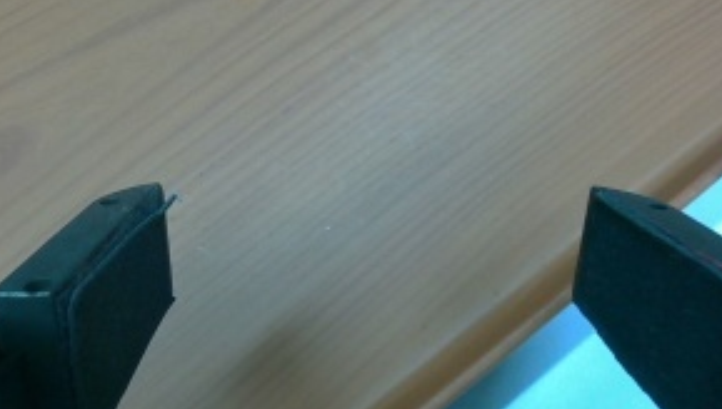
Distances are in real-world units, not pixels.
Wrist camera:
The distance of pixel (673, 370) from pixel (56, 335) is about 8.2 centimetres.
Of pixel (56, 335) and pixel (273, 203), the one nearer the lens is pixel (56, 335).
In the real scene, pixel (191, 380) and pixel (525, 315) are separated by 7.8 centimetres, point to point.
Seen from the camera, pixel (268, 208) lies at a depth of 13.8 centimetres.
